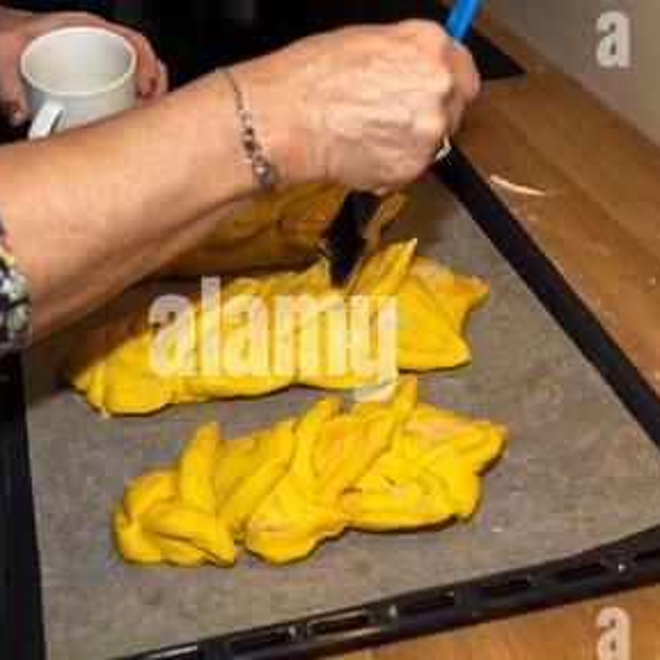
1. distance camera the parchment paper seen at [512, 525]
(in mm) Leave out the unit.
901
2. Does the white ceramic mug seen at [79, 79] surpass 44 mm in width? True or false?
true
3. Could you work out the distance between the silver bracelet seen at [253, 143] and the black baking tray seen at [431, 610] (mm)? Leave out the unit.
259
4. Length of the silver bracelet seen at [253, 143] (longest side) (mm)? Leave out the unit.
65
